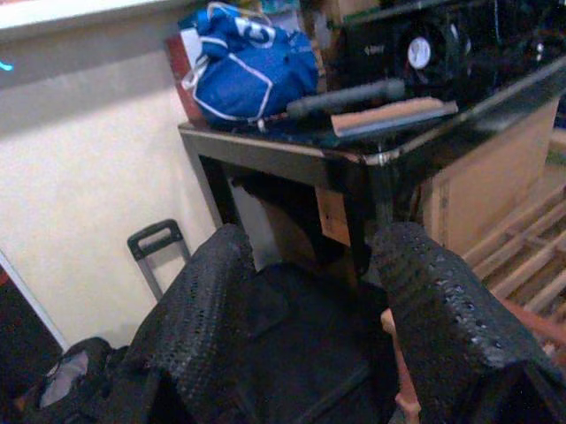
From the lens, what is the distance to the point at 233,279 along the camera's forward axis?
3.03 inches

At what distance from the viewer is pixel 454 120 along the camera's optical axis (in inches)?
19.01

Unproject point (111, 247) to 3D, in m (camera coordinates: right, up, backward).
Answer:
(-0.465, -0.100, -0.966)

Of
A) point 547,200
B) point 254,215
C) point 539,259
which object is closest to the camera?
point 539,259

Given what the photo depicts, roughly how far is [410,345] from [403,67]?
69.1 centimetres

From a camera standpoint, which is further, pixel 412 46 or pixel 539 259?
pixel 412 46

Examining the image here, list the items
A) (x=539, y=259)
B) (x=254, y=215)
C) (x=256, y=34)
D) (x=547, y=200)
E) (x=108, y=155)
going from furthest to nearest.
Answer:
(x=254, y=215) > (x=108, y=155) > (x=256, y=34) > (x=547, y=200) > (x=539, y=259)

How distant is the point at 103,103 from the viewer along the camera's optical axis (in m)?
0.90

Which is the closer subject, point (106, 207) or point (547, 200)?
point (547, 200)

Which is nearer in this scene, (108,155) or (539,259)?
(539,259)

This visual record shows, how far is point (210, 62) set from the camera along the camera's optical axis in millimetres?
787

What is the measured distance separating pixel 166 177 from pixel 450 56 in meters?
0.74

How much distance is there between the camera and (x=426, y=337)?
0.234 feet

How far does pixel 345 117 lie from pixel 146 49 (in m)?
0.63

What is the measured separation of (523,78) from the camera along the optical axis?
575mm

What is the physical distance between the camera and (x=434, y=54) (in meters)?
0.62

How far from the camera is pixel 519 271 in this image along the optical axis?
497 mm

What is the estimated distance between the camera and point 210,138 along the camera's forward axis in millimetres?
788

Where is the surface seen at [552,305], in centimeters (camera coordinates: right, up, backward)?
(33.7, -12.0, -45.2)

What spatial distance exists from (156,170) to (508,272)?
0.84m

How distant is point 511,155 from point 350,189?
1.242ft

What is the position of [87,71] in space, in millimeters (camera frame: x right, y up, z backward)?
(-478, 335, -866)

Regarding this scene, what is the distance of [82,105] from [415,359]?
0.99 metres
